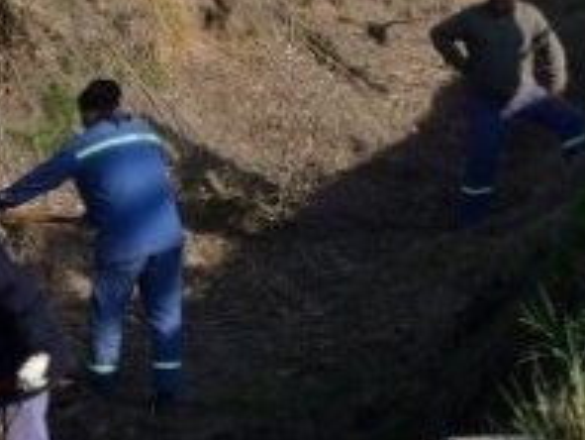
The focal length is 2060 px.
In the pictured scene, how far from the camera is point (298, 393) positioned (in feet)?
34.2

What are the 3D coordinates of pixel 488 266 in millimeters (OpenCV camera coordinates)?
(1130, 265, 11894)

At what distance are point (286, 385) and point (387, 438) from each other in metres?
1.58

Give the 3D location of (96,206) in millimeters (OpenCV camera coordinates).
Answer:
(-917, -63, 9650)

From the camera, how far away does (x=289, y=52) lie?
17065 millimetres

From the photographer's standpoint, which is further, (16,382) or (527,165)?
(527,165)

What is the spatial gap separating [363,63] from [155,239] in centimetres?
848

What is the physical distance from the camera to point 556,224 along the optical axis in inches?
444

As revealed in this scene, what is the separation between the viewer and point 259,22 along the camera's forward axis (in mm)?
17149

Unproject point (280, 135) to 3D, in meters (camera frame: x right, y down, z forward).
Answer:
(-0.09, -0.63, 15.27)

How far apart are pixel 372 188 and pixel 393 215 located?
67 centimetres

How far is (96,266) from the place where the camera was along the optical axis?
9.86 meters

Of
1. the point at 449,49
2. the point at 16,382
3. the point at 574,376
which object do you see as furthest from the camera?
the point at 449,49

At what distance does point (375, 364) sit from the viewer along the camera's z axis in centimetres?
1069

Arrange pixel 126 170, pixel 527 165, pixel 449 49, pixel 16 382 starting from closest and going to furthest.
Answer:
pixel 16 382, pixel 126 170, pixel 449 49, pixel 527 165

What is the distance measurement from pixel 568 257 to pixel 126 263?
2090mm

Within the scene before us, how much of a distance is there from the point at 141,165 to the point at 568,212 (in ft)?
8.98

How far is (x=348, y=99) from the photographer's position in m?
16.6

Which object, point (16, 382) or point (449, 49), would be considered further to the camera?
point (449, 49)

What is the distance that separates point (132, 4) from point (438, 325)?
17.1ft

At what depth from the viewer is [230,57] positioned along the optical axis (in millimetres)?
16368

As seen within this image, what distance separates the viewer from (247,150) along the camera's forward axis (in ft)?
48.6
